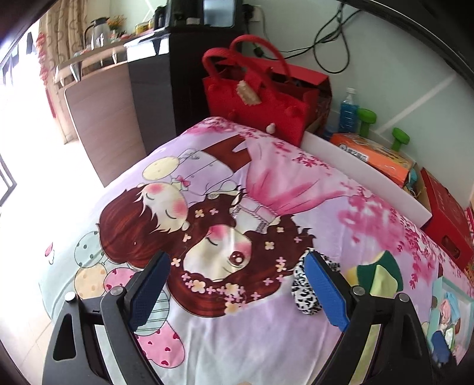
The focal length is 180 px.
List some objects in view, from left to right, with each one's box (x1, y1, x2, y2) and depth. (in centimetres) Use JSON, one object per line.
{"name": "black cabinet", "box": [126, 25, 241, 155], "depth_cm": 37.8}
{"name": "red handbag", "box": [202, 48, 314, 146], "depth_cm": 38.4}
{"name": "red box", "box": [217, 57, 332, 136], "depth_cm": 33.5}
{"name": "leopard print cloth", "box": [291, 248, 340, 315], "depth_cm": 17.1}
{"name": "orange cardboard box", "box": [330, 134, 414, 187], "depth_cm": 31.1}
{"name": "blue liquid bottle", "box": [339, 88, 359, 133], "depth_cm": 50.0}
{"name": "green dumbbell", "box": [357, 108, 377, 138], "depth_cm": 42.9}

